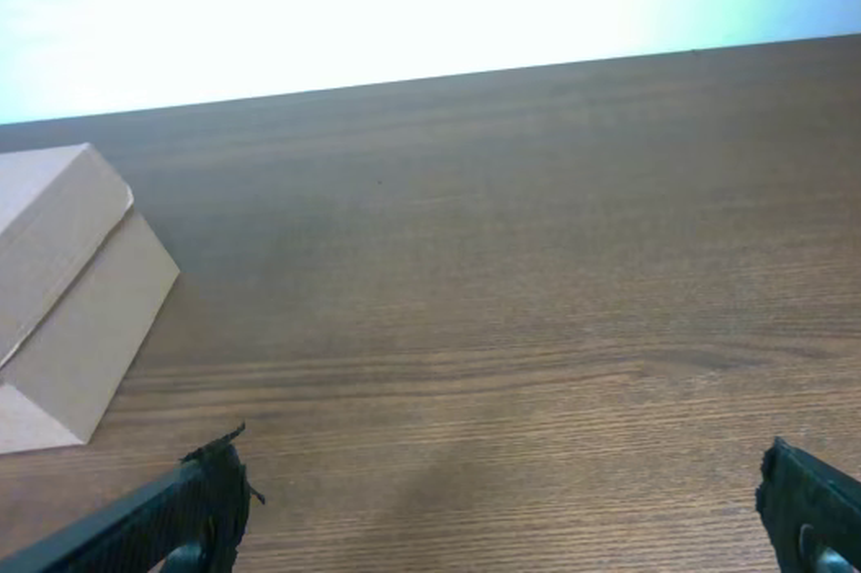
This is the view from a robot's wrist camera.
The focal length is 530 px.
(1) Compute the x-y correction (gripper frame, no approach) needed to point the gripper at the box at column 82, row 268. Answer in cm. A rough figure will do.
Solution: You'd move 23cm left and 4cm down.
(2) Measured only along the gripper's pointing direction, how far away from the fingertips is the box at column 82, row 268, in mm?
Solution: Something like 181mm.
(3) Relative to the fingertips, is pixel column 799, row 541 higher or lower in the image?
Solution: In the image, pixel column 799, row 541 appears lower than the fingertips.
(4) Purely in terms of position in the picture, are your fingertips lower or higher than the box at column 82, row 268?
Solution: In the picture, the fingertips appear lower than the box at column 82, row 268.
